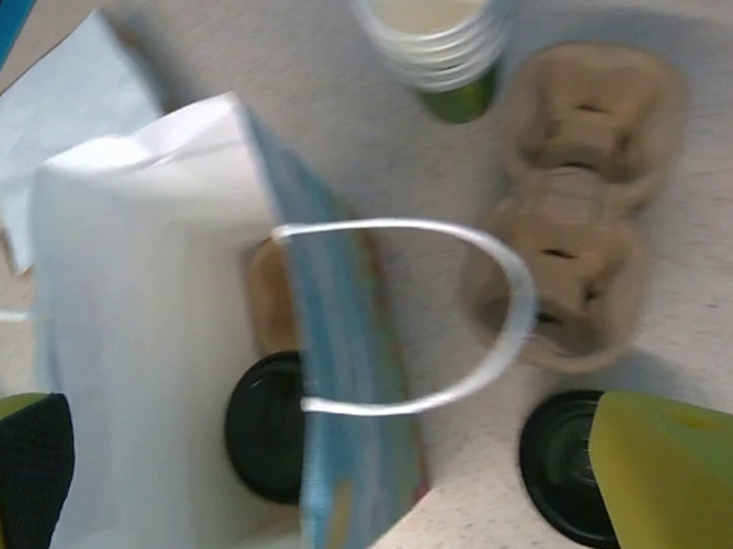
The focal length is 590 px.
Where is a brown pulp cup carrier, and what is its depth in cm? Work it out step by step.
Pixel: (594, 109)
Opposite edges: (537, 364), (610, 45)
Apparent span = √((610 − 537)² + (364 − 45)²) = 327 px
Physical span ≈ 21.2 cm
Distance = focal length × physical span ÷ apparent span = 590 × 21.2 ÷ 327 = 38.3 cm
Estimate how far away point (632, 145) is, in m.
0.39
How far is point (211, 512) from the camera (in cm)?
36.1
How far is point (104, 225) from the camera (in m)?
0.33
